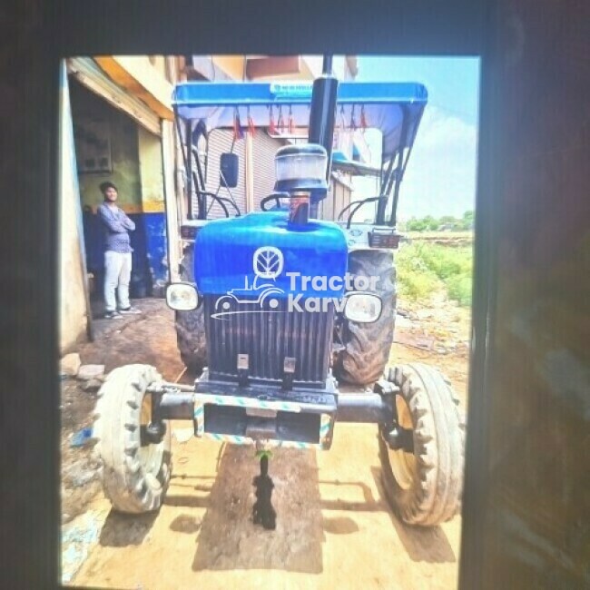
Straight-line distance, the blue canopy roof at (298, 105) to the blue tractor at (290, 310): 3.9 feet.
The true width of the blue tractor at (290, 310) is 5.4 feet.
